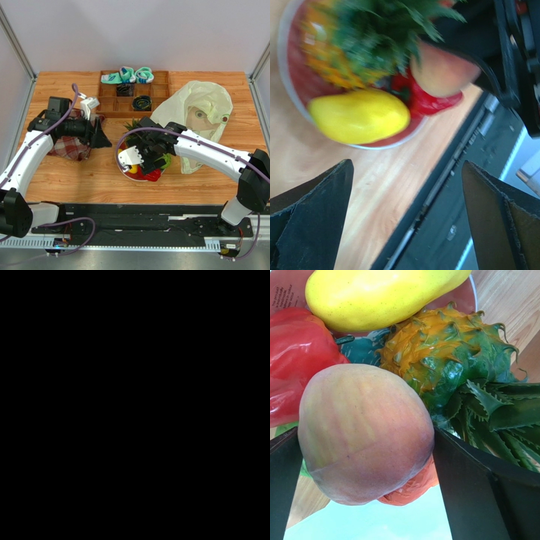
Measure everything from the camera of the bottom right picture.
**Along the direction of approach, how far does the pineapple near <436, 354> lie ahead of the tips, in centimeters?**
3.7

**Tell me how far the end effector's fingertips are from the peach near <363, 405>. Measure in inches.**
1.5

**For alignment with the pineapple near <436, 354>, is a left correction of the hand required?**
Nope

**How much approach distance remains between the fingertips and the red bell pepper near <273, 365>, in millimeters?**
25

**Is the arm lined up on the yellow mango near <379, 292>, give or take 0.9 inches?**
Nope

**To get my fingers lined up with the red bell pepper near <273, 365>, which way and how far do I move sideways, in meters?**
0.056 to the left

